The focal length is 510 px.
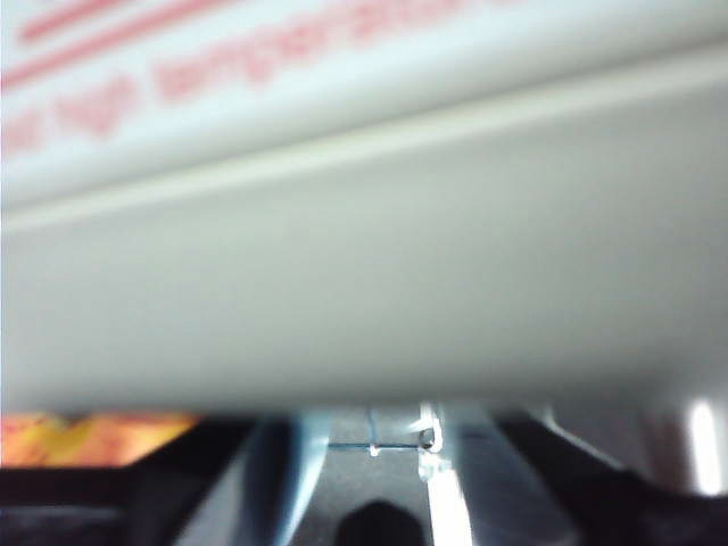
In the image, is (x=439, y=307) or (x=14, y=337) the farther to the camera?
(x=14, y=337)

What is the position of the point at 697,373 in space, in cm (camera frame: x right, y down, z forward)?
(4.8, 1.5, 7.5)

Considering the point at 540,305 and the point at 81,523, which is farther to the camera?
the point at 540,305

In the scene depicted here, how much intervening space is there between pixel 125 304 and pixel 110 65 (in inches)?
1.94

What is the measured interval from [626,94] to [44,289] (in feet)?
0.392

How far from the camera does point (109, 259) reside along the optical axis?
0.107 meters

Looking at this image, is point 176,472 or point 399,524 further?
point 399,524

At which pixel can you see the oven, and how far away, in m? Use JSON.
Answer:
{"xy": [341, 228], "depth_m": 0.089}

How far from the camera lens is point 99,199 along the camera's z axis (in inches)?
4.24

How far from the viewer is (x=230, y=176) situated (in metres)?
0.097

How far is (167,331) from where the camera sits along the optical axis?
0.102 meters

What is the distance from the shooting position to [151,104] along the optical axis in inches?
4.05

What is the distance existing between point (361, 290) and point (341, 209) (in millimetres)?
14

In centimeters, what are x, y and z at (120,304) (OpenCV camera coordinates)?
(-5.2, 0.7, 10.6)

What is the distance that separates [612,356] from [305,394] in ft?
0.170

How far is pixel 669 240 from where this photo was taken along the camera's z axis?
0.248ft

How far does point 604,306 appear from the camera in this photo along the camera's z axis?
3.04 inches

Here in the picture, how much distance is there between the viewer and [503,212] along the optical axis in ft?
0.265
